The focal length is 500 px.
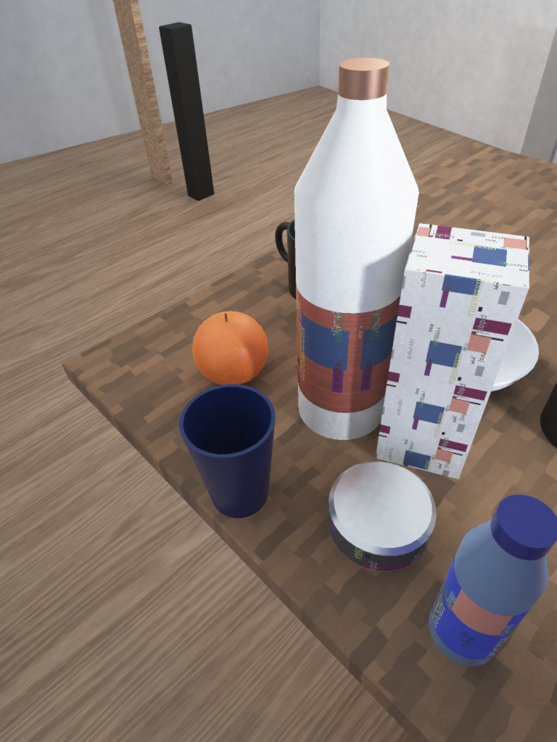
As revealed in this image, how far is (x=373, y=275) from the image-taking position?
35.9 centimetres

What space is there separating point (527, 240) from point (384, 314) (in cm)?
11.0

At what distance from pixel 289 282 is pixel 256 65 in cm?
352.3

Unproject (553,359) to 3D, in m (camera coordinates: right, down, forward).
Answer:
(0.306, -0.013, 0.558)

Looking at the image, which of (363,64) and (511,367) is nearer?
(363,64)

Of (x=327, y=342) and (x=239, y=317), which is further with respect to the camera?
(x=239, y=317)

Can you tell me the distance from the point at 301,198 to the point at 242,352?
0.627 feet

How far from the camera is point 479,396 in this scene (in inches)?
14.87

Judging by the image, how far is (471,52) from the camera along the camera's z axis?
108.59 inches

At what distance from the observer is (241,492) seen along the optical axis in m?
0.40

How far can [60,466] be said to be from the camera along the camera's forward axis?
138.0 centimetres

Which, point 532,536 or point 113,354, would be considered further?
point 113,354

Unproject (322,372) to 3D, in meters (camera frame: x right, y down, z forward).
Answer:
(0.038, 0.002, 0.434)

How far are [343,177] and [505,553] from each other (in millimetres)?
240

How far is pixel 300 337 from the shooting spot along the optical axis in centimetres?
43.5

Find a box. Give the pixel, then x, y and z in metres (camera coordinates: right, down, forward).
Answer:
(450,343), at (0.121, -0.020, 0.354)

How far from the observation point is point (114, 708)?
0.96m

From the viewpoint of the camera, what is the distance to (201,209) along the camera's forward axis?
8.058 ft
